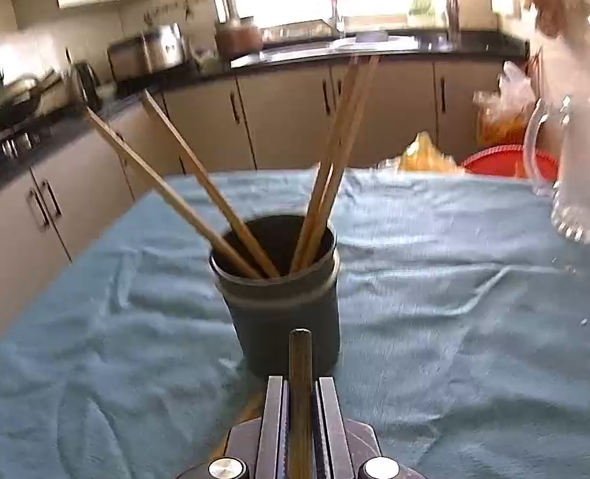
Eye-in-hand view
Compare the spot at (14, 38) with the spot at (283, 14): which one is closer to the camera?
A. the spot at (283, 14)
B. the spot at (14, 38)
B
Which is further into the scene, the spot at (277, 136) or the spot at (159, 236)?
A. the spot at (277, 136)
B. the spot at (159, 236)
A
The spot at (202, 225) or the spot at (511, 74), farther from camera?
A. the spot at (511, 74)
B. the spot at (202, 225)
A
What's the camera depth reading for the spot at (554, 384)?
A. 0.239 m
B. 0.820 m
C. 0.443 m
A
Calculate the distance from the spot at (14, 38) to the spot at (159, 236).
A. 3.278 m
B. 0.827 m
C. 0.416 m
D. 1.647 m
D
